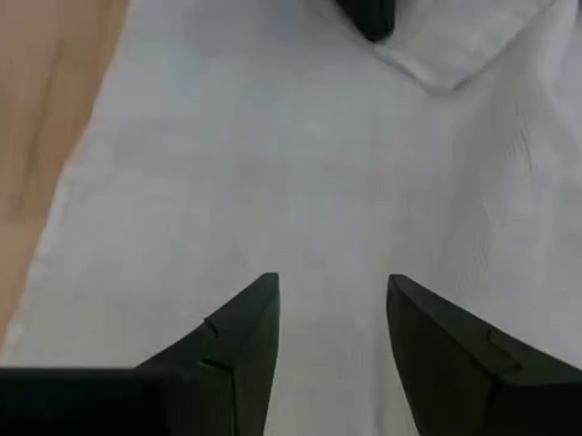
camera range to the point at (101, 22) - 22.4 centimeters
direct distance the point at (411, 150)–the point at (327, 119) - 4.3 centimeters
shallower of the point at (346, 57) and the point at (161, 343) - the point at (161, 343)
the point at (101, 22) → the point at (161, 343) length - 18.3 centimeters
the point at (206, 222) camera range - 17.6 centimeters
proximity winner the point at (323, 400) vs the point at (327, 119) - the point at (323, 400)
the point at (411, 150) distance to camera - 18.3 centimeters
